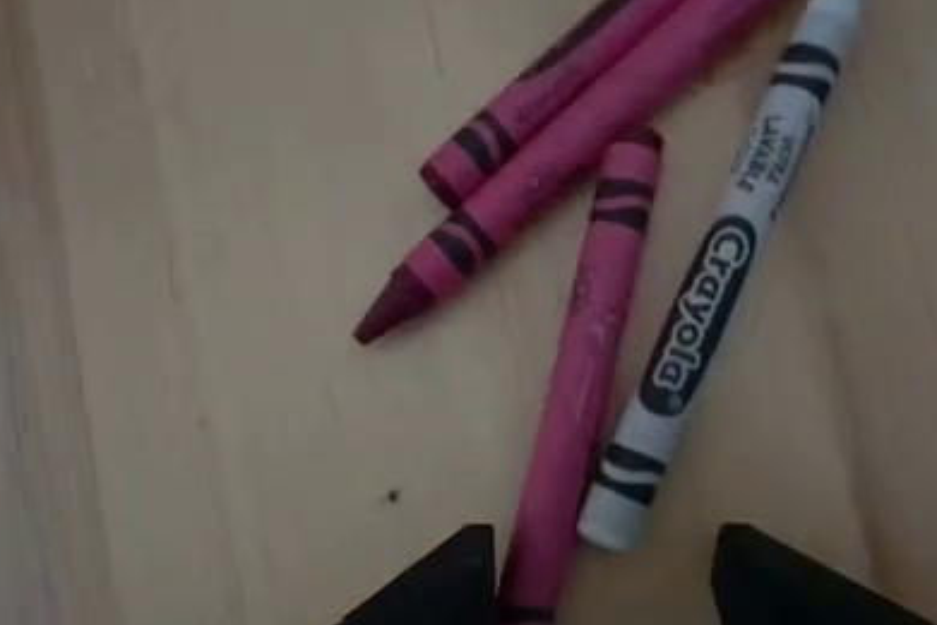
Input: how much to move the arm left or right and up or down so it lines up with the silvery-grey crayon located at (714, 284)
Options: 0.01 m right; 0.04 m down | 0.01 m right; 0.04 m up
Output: 0.01 m right; 0.04 m up
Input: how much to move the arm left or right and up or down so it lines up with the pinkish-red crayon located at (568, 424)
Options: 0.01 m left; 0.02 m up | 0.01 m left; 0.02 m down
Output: 0.01 m left; 0.02 m up
